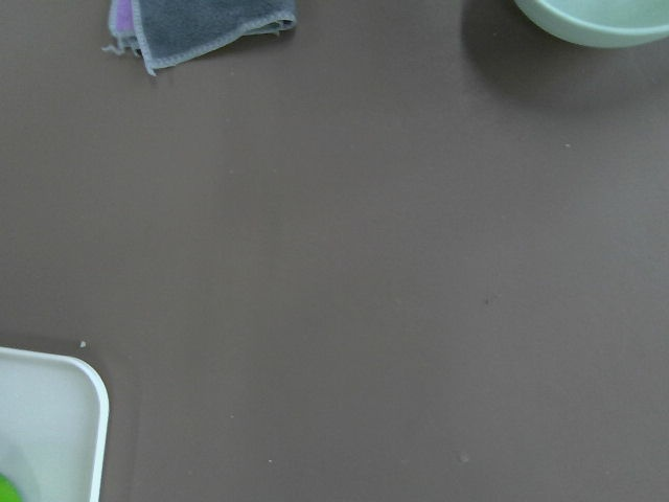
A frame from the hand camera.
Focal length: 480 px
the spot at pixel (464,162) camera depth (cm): 29.4
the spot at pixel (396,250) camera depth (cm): 29.9
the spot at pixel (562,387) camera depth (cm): 27.8
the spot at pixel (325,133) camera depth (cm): 31.0
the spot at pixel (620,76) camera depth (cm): 28.1
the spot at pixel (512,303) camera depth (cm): 28.5
